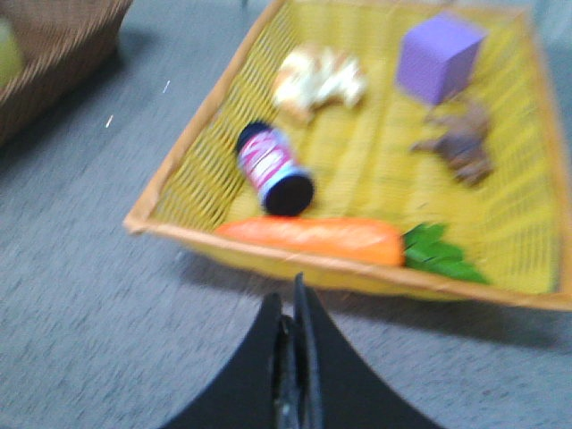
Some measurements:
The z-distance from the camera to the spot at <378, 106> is 49 centimetres.
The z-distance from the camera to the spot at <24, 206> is 39 centimetres.
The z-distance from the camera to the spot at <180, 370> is 29 centimetres.
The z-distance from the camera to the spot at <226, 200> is 38 centimetres.
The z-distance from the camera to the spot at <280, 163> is 35 centimetres.
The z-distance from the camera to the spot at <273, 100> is 48 centimetres.
